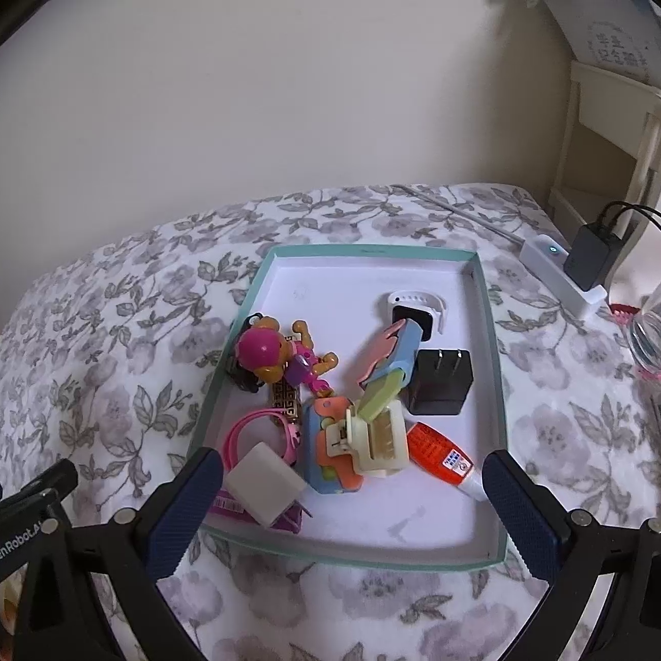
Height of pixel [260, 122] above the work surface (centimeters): 13.5
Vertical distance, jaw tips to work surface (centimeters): 10.5
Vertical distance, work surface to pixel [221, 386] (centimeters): 1.5
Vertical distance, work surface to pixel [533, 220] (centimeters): 0.0
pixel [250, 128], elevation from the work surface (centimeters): 12.8
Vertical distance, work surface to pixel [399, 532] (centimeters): 0.0
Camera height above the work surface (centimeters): 23.3
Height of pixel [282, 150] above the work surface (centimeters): 7.5
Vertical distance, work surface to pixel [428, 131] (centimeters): 8.7
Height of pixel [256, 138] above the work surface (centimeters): 10.8
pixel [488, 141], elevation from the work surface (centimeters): 7.7
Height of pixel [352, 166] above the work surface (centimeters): 2.9
